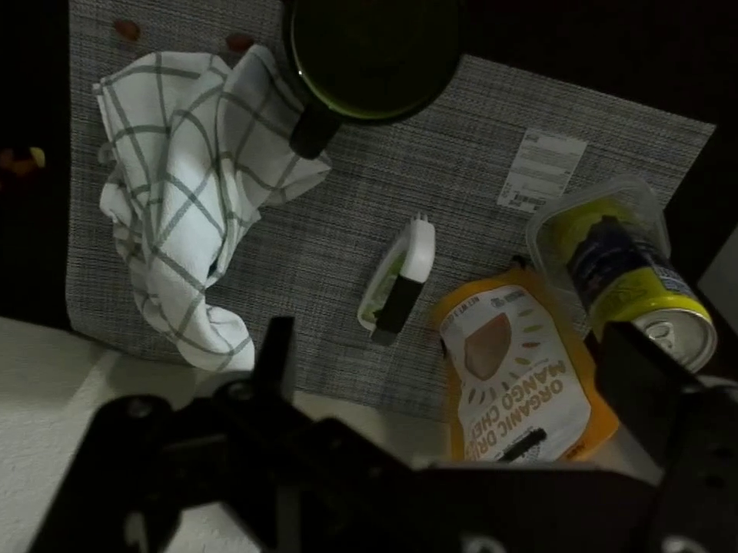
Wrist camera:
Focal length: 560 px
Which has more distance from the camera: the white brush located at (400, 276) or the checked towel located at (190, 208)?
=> Comparing the checked towel located at (190, 208) with the white brush located at (400, 276), the object at greater depth is the white brush.
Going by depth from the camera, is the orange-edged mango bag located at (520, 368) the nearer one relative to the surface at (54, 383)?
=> yes
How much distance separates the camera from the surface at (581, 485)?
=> In this image, the depth of the surface at (581, 485) is roughly 9.3 cm.
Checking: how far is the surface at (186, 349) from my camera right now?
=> Relative to the camera, the surface at (186, 349) sits at a depth of 34.1 cm.
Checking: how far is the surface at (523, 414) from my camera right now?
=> The surface at (523, 414) lies at roughly 36.4 cm from the camera.
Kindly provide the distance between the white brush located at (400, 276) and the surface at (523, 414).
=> The real-world distance between the white brush located at (400, 276) and the surface at (523, 414) is approximately 12.2 cm.
